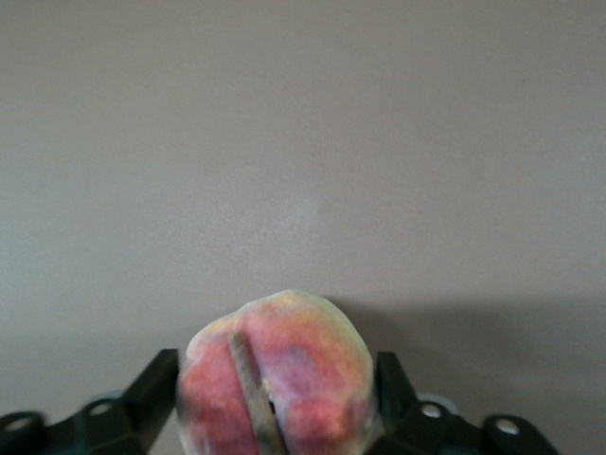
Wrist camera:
<question>closest to cam between the spot at <382, 119> and the peach at <283, 365>? Return JSON.</question>
<answer>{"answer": "peach at <283, 365>"}</answer>
<question>Can you tell me whether the spot at <244, 362> or the spot at <584, 409> is closer to the camera? Return JSON.</question>
<answer>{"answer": "spot at <244, 362>"}</answer>
<question>The spot at <552, 405> and the peach at <283, 365>: distance? Use mm. Return JSON.</question>
<answer>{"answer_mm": 124}</answer>
<question>Quick one: depth of the spot at <552, 405>? Use mm. Return JSON.</question>
<answer>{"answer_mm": 159}</answer>
<question>Not the pixel distance, the real one: how far is the spot at <454, 397> from the spot at <382, 119>? Use mm. Return JSON.</question>
<answer>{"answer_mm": 138}</answer>
<question>How much deeper does the spot at <158, 112> sit in the image than the spot at <454, 397>? Use mm. Return JSON.</question>
<answer>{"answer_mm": 44}</answer>
